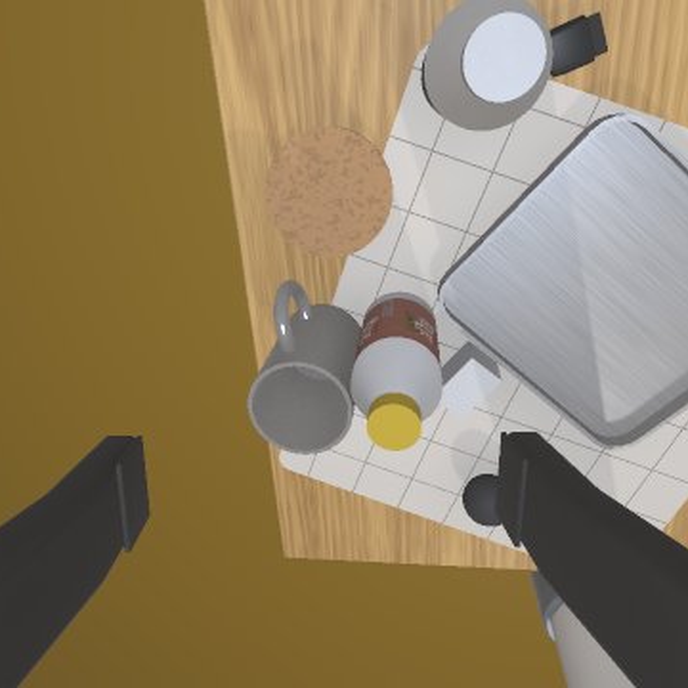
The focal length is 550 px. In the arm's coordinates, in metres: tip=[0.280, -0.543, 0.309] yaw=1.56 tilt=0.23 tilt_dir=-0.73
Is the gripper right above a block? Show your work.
Block: at (469, 379)
Where the gripper would land: (379, 230)
Offset right in the picture ≈ 0.071 m
Offset up in the picture ≈ -0.102 m
Picture right, in the arm's axes = (cos(yaw), sin(yaw)) = (cos(1.56), sin(1.56)) = (0.011, 1.000)
Picture up, in the arm's axes = (-sin(yaw), cos(yaw)) = (-1.000, 0.011)
Move = offset right × picture right + offset up × picture up = 0.071 × (0.011, 1.000) + (-0.102) × (-1.000, 0.011) = (0.103, 0.070) m
New position = tip + move = (0.280, -0.543) + (0.103, 0.070) = (0.383, -0.473) m
Distance to move = √(0.103² + 0.070²) = 0.125 m
Lined up (within 0.02 m)? 0.125 ≥ 0.02, so no
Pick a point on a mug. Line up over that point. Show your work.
Mug: at (304, 394)
Where the gripper would land: (379, 230)
Offset right in the picture ≈ -0.053 m
Offset up in the picture ≈ -0.125 m
Picture right, in the arm's axes = (cos(yaw), sin(yaw)) = (cos(1.56), sin(1.56)) = (0.011, 1.000)
Picture up, in the arm's axes = (-sin(yaw), cos(yaw)) = (-1.000, 0.011)
Move = offset right × picture right + offset up × picture up = -0.053 × (0.011, 1.000) + (-0.125) × (-1.000, 0.011) = (0.124, -0.054) m
New position = tip + move = (0.280, -0.543) + (0.124, -0.054) = (0.404, -0.597) m
Distance to move = √(0.124² + (-0.054)²) = 0.135 m
Lined up before the move (within 0.02 m)? 0.135 ≥ 0.02, so no
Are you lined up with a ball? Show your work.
Ball: at (482, 499)
Where the gripper would land: (379, 230)
Offset right in the picture ≈ 0.092 m
Offset up in the picture ≈ -0.207 m
Picture right, in the arm's axes = (cos(yaw), sin(yaw)) = (cos(1.56), sin(1.56)) = (0.011, 1.000)
Picture up, in the arm's axes = (-sin(yaw), cos(yaw)) = (-1.000, 0.011)
Move = offset right × picture right + offset up × picture up = 0.092 × (0.011, 1.000) + (-0.207) × (-1.000, 0.011) = (0.208, 0.090) m
New position = tip + move = (0.280, -0.543) + (0.208, 0.090) = (0.488, -0.453) m
Distance to move = √(0.208² + 0.090²) = 0.227 m
Lined up (within 0.02 m)? 0.227 ≥ 0.02, so no
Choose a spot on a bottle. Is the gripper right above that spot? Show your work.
Bottle: at (396, 369)
Where the gripper would land: (379, 230)
Offset right in the picture ≈ 0.018 m
Offset up in the picture ≈ -0.055 m
Picture right, in the arm's axes = (cos(yaw), sin(yaw)) = (cos(1.56), sin(1.56)) = (0.011, 1.000)
Picture up, in the arm's axes = (-sin(yaw), cos(yaw)) = (-1.000, 0.011)
Move = offset right × picture right + offset up × picture up = 0.018 × (0.011, 1.000) + (-0.055) × (-1.000, 0.011) = (0.055, 0.017) m
New position = tip + move = (0.280, -0.543) + (0.055, 0.017) = (0.335, -0.526) m
Distance to move = √(0.055² + 0.017²) = 0.058 m
Lined up (within 0.02 m)? 0.058 ≥ 0.02, so no
